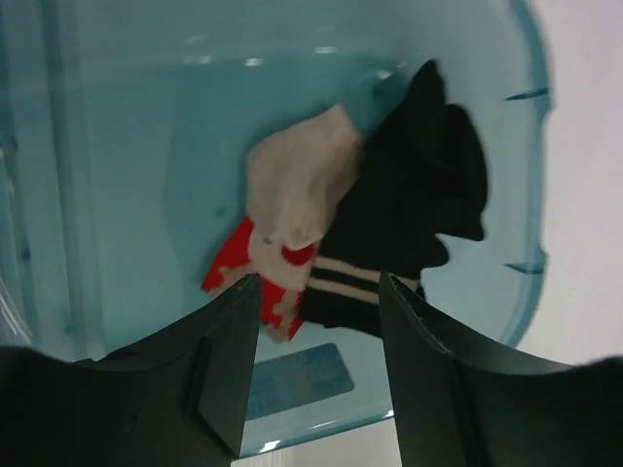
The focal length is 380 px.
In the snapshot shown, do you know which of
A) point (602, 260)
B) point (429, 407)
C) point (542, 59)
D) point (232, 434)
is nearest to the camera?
point (429, 407)

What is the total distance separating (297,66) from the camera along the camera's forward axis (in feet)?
0.802

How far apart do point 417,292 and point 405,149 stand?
0.109 metres

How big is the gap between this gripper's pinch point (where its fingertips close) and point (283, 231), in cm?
10.0

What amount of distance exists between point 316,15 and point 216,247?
16.3 centimetres

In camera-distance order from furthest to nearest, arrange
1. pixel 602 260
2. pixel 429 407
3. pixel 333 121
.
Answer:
1. pixel 602 260
2. pixel 333 121
3. pixel 429 407

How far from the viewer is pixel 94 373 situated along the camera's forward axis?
43 millimetres

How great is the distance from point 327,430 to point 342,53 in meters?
0.233

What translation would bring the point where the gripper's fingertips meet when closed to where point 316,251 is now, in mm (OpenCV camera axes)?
(-1, -7, 115)

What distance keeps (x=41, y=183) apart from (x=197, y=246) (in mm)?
103

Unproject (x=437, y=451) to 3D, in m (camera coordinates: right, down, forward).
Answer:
(0.024, 0.043, 0.075)

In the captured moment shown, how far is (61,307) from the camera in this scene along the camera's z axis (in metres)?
0.257

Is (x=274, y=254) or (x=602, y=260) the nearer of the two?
(x=274, y=254)

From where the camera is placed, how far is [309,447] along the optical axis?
0.325m

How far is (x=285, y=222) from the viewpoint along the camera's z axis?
9.52 inches

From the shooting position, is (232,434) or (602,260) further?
(602,260)

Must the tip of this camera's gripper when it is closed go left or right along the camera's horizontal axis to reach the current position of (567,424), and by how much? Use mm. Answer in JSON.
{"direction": "right", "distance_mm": 26}

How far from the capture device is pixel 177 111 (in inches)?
9.48

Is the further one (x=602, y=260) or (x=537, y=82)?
(x=602, y=260)

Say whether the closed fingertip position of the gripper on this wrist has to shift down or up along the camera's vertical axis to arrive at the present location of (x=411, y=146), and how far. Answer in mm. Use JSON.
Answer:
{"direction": "up", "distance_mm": 69}

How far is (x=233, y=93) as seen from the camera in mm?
244

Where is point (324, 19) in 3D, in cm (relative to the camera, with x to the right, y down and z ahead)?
(0.5, -13.2, 23.3)

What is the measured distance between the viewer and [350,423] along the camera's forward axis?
0.226 meters

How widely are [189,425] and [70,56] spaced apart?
0.241 metres

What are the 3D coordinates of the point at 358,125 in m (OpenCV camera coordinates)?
(0.028, -0.073, 0.256)

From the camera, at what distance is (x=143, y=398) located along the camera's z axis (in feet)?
0.172

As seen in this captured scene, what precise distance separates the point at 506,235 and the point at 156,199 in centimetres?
24.0
